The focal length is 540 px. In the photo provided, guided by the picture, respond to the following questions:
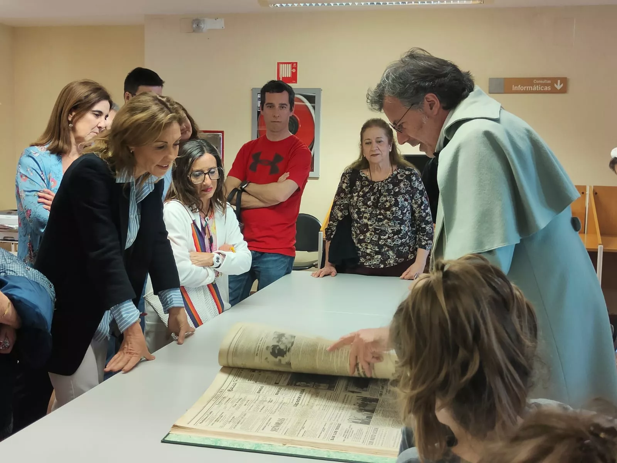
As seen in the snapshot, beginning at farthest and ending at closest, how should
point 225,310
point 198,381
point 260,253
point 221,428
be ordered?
point 260,253 → point 225,310 → point 198,381 → point 221,428

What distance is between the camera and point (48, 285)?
1.37 m

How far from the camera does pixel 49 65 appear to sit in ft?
19.0

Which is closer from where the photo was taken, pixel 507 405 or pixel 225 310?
pixel 507 405

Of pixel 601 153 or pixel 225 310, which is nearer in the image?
pixel 225 310

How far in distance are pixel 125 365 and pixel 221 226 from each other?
977 mm

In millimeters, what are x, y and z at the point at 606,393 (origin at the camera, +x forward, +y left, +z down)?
(1126, -625, 340)

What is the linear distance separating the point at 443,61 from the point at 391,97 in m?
0.16

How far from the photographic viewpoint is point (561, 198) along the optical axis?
1094mm

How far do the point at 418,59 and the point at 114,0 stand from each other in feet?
13.5

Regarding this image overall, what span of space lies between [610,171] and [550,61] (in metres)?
1.07

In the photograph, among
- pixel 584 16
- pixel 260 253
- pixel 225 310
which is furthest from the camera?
pixel 584 16

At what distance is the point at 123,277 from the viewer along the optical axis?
133 centimetres

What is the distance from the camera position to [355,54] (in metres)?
4.86

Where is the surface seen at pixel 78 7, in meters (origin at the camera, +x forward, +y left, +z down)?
(4.82, 2.06, -2.01)

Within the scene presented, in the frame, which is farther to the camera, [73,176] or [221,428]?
[73,176]

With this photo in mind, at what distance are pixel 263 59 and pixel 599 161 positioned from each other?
3109mm

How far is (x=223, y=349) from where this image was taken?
4.18ft

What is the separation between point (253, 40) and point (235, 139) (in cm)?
93

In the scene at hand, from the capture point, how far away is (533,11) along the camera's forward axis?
179 inches

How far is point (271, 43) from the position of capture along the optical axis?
16.3 ft

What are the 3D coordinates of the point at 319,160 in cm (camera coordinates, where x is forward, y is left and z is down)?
(502, -11, -67)

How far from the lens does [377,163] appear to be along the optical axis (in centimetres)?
267
